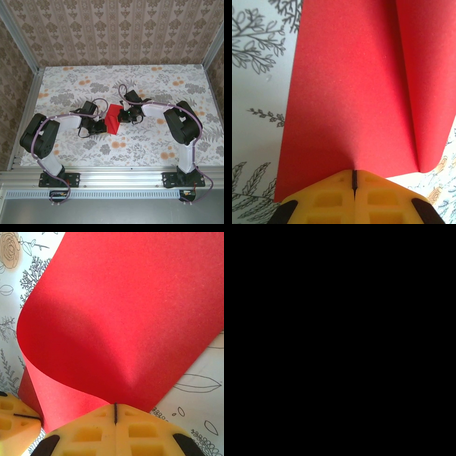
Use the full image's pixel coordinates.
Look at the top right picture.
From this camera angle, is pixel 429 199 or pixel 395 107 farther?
pixel 429 199

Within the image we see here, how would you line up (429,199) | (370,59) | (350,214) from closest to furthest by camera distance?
(350,214) → (370,59) → (429,199)

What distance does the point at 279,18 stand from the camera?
55mm

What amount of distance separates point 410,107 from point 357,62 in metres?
0.044

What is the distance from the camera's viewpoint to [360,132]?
0.286 feet

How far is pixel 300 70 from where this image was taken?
64mm

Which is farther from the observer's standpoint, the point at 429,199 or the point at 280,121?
the point at 429,199

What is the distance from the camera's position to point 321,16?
2.42 inches

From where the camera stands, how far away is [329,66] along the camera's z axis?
6.9 centimetres

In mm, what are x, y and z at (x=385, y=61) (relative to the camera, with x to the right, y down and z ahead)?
(19, -23, 81)

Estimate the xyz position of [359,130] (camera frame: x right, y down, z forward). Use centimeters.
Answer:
(0.7, 0.9, 8.7)

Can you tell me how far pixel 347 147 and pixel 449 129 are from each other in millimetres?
66

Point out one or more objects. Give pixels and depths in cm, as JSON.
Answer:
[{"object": "red sheet", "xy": [349, 93], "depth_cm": 7.7}]

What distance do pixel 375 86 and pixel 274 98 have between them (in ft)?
0.142

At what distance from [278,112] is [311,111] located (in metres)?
0.012

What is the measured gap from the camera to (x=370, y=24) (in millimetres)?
71

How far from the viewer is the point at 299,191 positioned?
0.228ft

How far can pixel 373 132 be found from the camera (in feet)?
0.301
